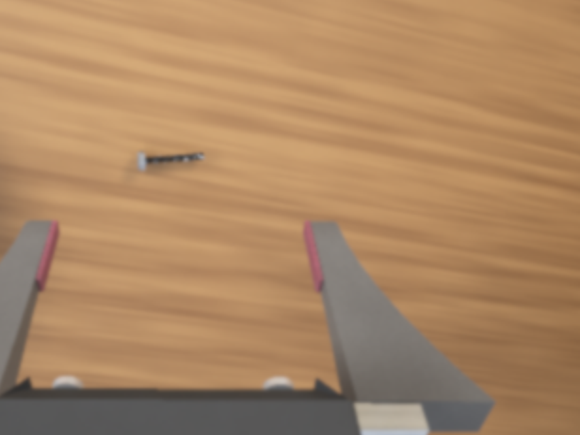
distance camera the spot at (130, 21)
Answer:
Roughly 19.0 centimetres.
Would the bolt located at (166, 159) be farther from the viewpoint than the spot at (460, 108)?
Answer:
No.
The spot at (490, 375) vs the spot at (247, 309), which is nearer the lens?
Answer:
The spot at (247, 309).
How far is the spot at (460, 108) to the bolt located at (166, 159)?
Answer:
Roughly 12.1 centimetres.
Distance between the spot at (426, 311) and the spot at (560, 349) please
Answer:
Roughly 7.7 centimetres.
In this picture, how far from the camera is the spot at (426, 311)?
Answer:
Roughly 27.4 centimetres.
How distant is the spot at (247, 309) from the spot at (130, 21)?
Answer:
Roughly 12.5 centimetres.
